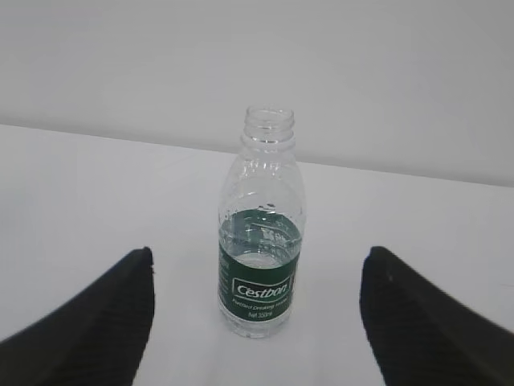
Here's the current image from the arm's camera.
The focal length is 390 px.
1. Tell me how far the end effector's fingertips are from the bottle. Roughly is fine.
Looks like 12 centimetres.
